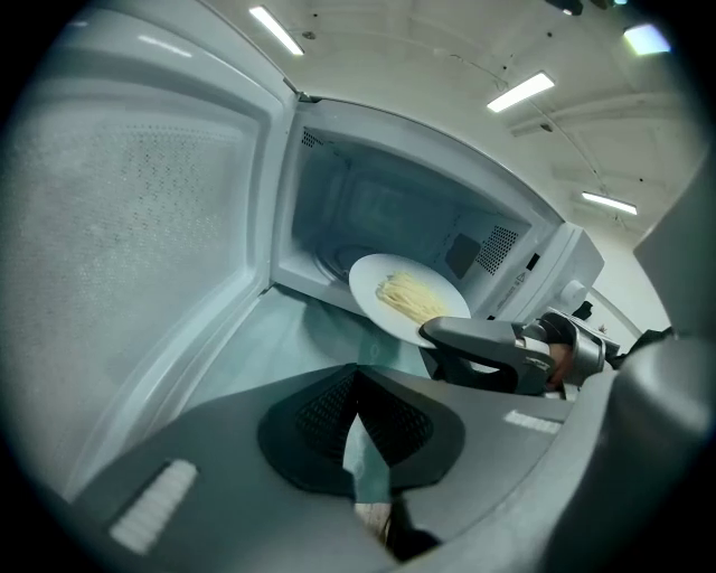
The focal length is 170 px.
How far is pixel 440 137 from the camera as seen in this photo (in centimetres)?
11.9

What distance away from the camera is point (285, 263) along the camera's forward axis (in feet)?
0.741

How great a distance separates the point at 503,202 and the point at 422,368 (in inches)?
9.00

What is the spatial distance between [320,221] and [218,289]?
27.5 cm

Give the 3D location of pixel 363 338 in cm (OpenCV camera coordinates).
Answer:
(0.8, 7.5, 22.4)

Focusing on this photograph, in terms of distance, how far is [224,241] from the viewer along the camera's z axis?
0.124 m

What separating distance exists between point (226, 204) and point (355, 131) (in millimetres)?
135

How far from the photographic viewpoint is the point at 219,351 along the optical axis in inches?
5.37

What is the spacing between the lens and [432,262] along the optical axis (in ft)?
1.306

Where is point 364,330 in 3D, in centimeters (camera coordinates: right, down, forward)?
(1.0, 6.8, 23.6)

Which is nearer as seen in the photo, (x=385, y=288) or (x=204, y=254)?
(x=204, y=254)

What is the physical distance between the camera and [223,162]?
88 mm

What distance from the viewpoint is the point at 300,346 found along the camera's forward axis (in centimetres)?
18.4

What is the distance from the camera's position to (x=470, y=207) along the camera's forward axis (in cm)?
26.9

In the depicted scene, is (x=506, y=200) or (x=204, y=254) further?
(x=506, y=200)

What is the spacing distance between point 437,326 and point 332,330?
0.134 metres

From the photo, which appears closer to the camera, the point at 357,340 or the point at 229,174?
the point at 229,174

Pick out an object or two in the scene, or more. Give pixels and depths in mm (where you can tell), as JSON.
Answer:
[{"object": "food", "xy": [412, 297], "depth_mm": 174}, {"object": "knob", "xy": [573, 292]}]
